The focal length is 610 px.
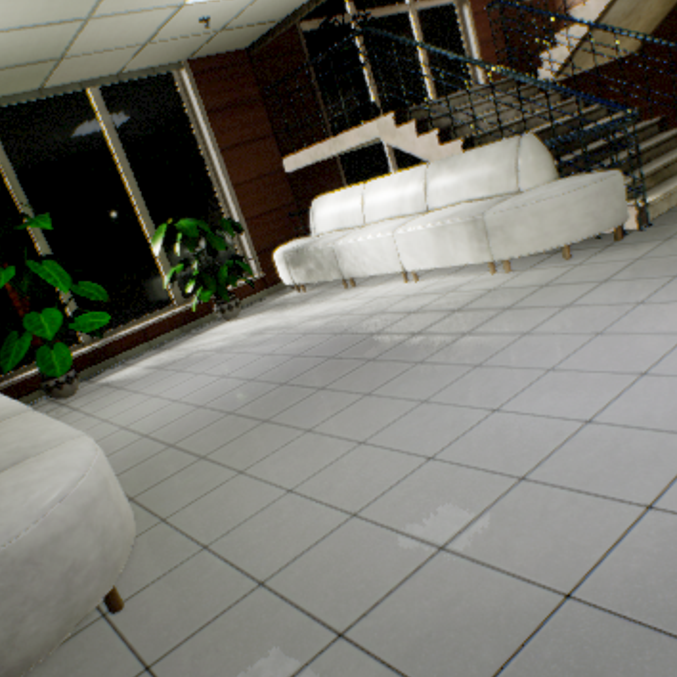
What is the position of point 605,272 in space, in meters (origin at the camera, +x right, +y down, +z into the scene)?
(2.04, -0.48, 4.87)

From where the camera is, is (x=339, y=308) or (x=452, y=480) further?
(x=339, y=308)

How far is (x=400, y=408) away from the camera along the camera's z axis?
11.6ft

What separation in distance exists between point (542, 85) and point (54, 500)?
580 cm

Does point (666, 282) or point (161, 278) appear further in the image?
point (161, 278)

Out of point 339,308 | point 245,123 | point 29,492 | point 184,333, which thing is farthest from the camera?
point 245,123

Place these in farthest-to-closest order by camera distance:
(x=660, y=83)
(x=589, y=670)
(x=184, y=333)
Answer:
(x=660, y=83), (x=184, y=333), (x=589, y=670)

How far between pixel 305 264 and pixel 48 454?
5.70m

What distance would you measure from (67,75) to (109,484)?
6.29 m

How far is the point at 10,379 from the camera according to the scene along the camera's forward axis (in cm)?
719

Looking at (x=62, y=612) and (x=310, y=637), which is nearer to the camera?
(x=310, y=637)

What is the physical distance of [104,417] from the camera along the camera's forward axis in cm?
545

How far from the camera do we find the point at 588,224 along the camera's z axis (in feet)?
18.0

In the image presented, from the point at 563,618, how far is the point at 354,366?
2982mm

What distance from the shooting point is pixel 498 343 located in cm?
409

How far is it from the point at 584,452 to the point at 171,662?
1785 millimetres

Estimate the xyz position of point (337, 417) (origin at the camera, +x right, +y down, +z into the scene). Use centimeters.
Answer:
(-1, 50, 370)

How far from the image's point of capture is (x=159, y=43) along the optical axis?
7.29 meters

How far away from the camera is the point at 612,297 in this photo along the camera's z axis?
4254mm

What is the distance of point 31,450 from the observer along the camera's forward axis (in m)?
2.81

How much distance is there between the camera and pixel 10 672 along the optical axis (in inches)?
75.0

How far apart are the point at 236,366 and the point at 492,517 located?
381cm

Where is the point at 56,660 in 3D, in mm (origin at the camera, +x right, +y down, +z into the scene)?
(-1084, 1242, 2193)
